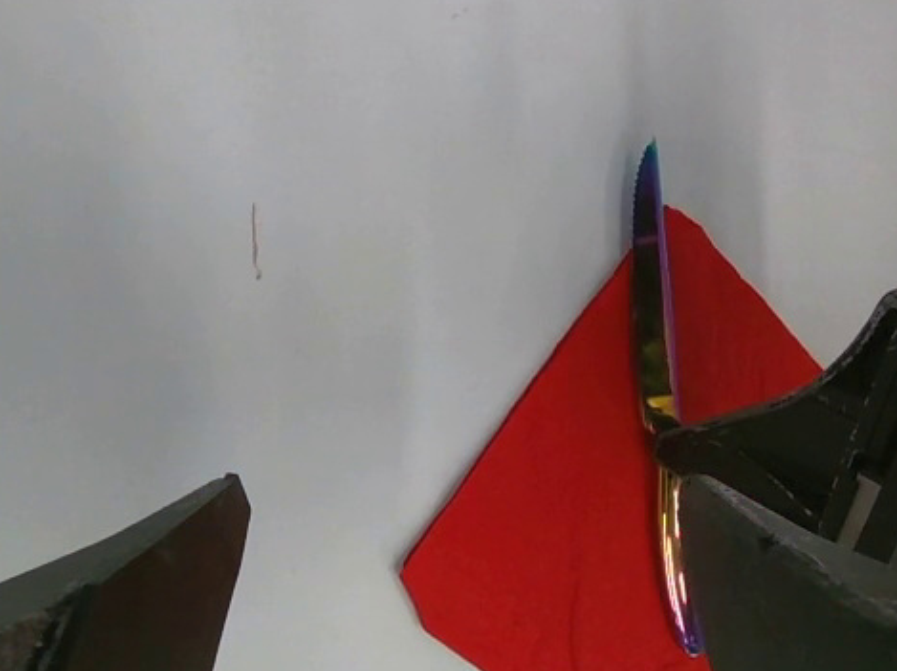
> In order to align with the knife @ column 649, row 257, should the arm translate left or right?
right
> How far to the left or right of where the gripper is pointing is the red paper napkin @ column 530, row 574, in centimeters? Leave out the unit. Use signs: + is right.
2.7
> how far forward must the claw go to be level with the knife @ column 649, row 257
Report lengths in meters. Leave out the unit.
0.159
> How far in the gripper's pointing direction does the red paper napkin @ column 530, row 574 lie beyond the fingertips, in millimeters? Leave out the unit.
53
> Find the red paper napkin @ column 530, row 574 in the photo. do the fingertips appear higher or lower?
higher
